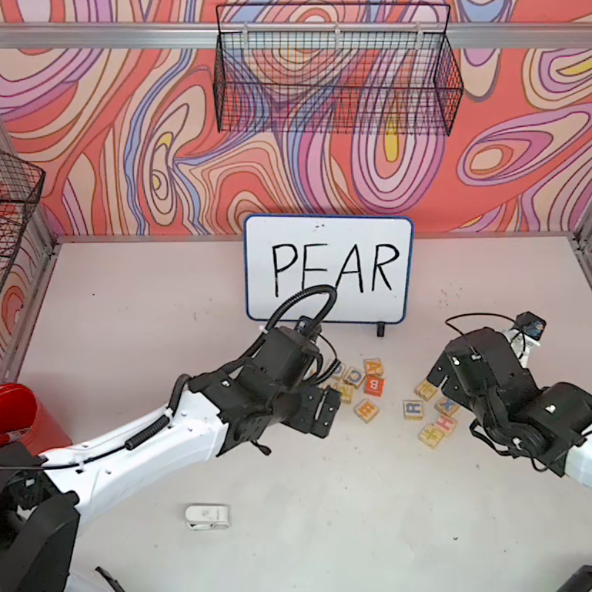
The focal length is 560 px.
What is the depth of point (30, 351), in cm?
105.0
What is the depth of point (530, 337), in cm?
71.0
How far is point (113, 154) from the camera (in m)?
1.10
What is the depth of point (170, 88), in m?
1.00
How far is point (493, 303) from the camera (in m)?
1.11
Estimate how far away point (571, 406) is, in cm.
56.6
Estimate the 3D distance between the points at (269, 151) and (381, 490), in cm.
65.7
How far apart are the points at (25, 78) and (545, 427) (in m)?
0.97
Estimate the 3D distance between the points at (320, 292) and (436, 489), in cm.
43.4
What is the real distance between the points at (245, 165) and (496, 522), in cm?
77.5
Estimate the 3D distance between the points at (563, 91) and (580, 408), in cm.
69.2
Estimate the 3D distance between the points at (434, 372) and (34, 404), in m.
0.57
